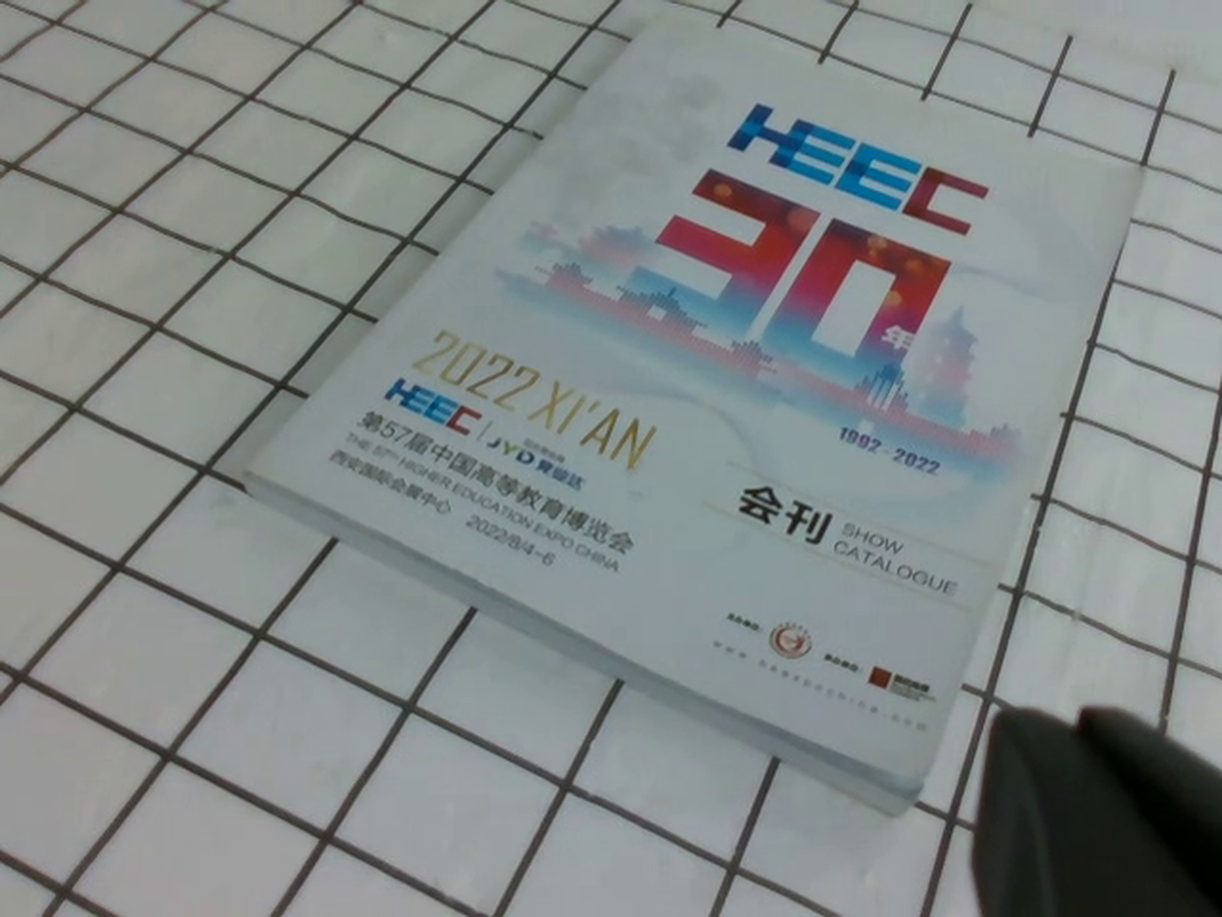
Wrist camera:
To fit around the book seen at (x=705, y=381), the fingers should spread 218 mm.
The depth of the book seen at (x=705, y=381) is 392 mm.
